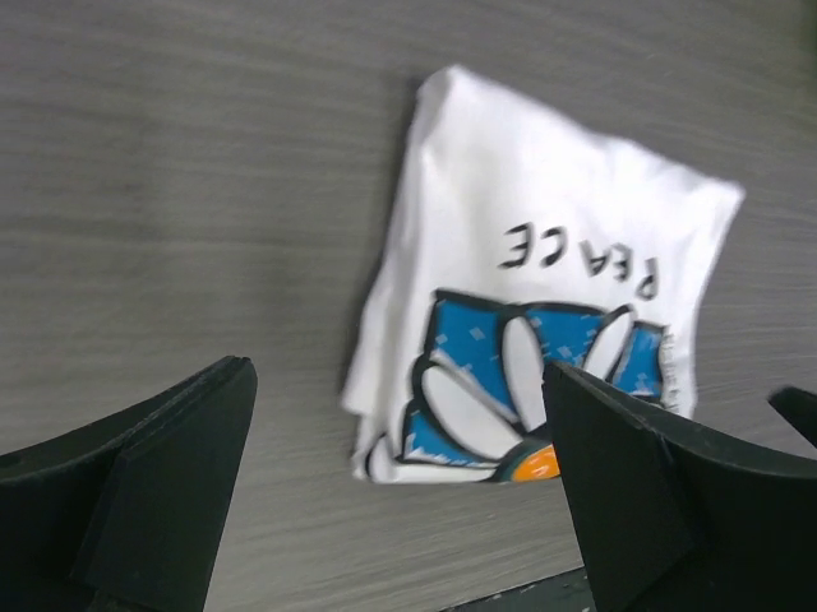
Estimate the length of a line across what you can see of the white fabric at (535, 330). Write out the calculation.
Real span ≈ 20.8 cm
Edge pixels: (498, 479), (586, 131)
Apparent span = √((586 - 498)² + (479 - 131)²) = 359 px
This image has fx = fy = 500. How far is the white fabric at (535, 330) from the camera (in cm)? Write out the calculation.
Depth = focal length × real span / apparent span = 500 × 20.8 / 359 = 29.0 cm
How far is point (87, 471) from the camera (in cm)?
7.0
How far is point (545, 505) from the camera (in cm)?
35.2
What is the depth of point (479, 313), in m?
0.268
